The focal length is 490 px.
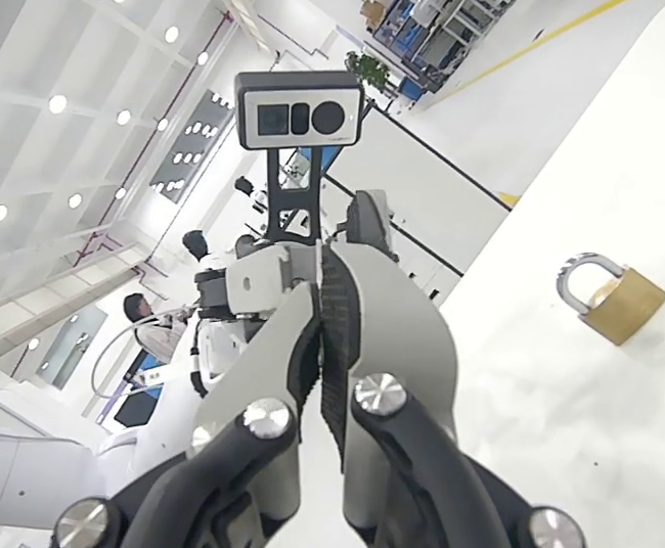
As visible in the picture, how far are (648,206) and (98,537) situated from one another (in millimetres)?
416

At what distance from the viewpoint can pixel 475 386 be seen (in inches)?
17.11

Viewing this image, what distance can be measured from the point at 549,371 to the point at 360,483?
30.9 cm

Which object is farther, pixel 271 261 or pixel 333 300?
pixel 271 261

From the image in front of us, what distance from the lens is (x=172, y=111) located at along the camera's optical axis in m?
6.196

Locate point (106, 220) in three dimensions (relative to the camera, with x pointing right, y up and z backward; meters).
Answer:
(-2.993, 0.734, -6.331)

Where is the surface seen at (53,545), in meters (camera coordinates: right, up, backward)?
(-0.039, -0.039, -0.065)

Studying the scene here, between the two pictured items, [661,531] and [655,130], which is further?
[655,130]

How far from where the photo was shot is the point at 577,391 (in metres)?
0.319

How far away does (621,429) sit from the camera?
27.0 centimetres

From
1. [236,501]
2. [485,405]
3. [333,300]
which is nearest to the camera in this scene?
[236,501]

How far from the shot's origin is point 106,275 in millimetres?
6190

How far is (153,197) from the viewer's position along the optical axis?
6272 mm

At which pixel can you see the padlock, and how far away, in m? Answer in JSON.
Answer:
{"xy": [611, 300], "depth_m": 0.305}

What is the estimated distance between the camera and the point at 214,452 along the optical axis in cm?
7.9

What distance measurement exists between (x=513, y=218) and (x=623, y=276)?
299 millimetres

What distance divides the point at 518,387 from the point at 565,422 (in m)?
0.066

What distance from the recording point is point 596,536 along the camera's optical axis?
24.1 centimetres
